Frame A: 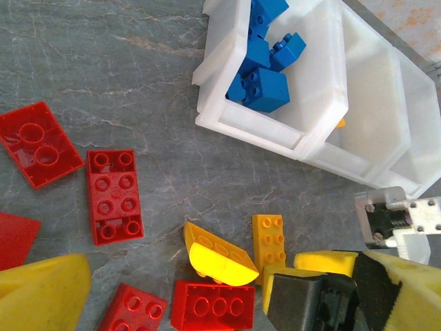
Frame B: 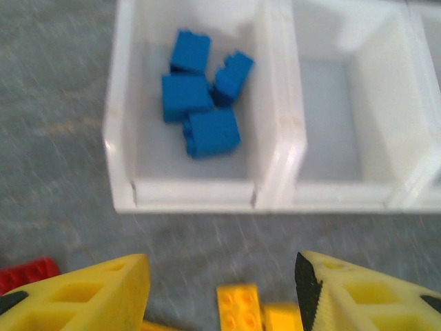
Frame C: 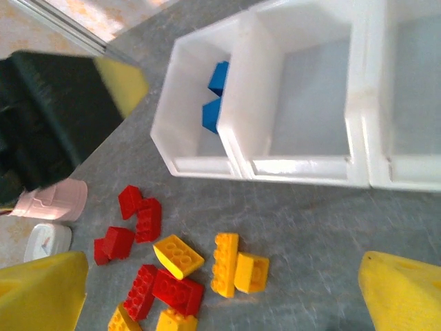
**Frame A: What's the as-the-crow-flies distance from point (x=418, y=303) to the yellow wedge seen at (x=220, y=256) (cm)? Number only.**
14

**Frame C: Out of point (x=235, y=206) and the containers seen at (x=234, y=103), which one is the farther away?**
point (x=235, y=206)

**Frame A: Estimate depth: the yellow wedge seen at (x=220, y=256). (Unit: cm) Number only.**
20

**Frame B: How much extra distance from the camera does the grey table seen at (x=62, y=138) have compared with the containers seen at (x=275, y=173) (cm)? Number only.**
4

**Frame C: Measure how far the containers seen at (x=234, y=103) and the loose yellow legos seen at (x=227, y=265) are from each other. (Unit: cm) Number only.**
17

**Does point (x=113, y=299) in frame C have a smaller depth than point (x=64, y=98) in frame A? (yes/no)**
No.

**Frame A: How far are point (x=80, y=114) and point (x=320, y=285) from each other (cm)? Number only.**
21

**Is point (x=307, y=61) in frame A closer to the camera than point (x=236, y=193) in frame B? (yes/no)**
No.

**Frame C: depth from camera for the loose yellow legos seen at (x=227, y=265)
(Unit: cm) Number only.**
28

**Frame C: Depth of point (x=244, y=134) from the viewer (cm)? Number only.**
27

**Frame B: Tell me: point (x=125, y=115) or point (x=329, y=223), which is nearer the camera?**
point (x=125, y=115)

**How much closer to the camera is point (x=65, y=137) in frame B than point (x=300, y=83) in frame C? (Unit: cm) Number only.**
8

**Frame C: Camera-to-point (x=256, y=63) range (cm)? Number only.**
29

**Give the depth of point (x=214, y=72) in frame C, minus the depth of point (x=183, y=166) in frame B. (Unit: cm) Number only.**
12

